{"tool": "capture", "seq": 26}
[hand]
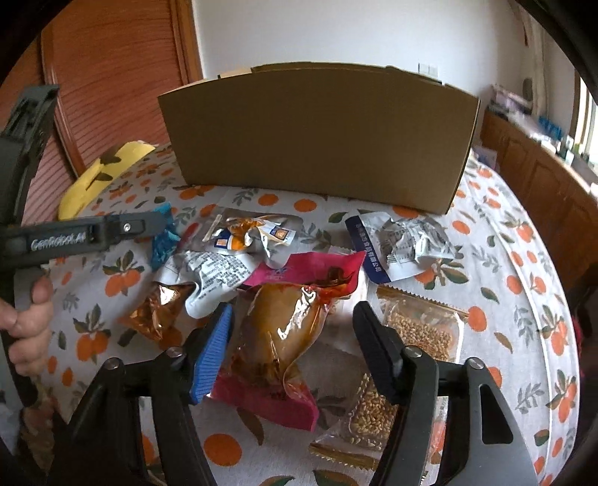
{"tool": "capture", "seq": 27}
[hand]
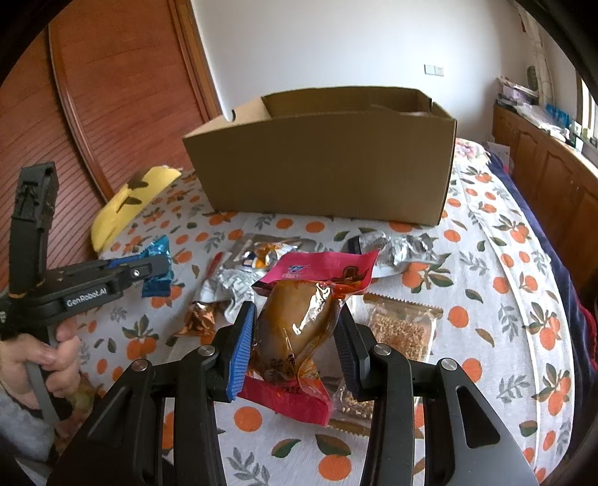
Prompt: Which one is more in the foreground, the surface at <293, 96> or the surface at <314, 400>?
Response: The surface at <314, 400>.

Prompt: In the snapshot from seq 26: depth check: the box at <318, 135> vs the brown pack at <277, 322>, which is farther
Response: The box.

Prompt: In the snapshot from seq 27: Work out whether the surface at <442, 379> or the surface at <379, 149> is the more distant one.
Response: The surface at <379, 149>.

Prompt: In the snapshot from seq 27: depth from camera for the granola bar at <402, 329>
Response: Around 13.6cm.

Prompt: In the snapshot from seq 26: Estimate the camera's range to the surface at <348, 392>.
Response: Around 10.3cm.

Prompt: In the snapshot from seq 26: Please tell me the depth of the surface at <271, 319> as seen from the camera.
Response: Around 10.1cm.

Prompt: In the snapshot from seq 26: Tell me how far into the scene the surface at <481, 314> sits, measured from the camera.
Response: Around 11.9cm.

